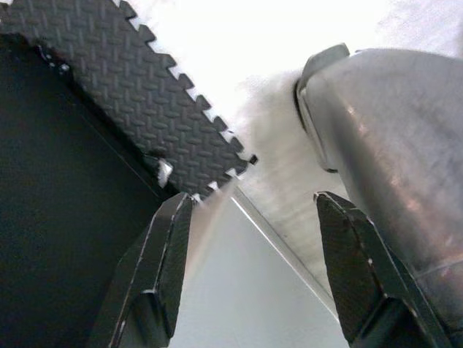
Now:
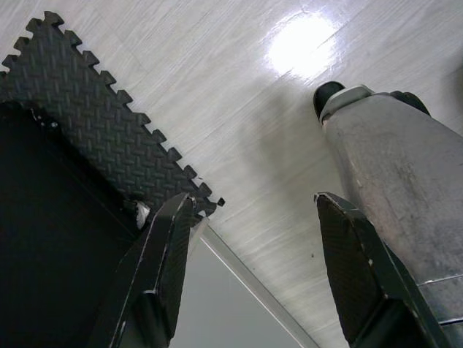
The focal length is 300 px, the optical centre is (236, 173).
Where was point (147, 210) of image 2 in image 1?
[170, 168]
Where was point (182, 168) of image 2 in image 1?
[211, 120]
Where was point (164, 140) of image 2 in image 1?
[191, 86]
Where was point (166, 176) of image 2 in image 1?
[192, 129]
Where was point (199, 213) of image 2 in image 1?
[228, 172]
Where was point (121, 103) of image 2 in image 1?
[143, 41]
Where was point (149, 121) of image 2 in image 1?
[174, 64]
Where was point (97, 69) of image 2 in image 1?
[115, 0]
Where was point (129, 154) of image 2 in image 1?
[151, 103]
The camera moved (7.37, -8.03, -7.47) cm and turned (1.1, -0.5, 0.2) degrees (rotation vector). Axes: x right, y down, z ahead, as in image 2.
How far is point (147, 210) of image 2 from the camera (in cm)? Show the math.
Match in image 1: (170, 168)
Lens distortion: small
Without the rotation = (170, 168) rotated by (-1.1, 0.5, -0.2) degrees = (173, 174)
Shift in y = 174 − 210 = -36 px
Pixels from centre = 174 − 173 = 1 px
Depth = (focal length × move down − pixels from centre × move ahead) ÷ shift = (300 × (-8.03) − 1 × (-7.47)) ÷ (-36) = (-2409 − (-7.47)) ÷ (-36) = -2401.53 ÷ (-36) = 66.7 cm
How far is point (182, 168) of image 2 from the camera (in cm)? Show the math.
Match in image 1: (211, 120)
Lens distortion: small
Without the rotation = (211, 120) rotated by (-1.1, 0.5, -0.2) degrees = (214, 126)
Shift in y = 126 − 168 = -42 px
Pixels from centre = 126 − 173 = -47 px
Depth = (focal length × move down − pixels from centre × move ahead) ÷ shift = (300 × (-8.03) − (-47) × (-7.47)) ÷ (-42) = (-2409 − 351.09) ÷ (-42) = -2760.09 ÷ (-42) = 65.7 cm
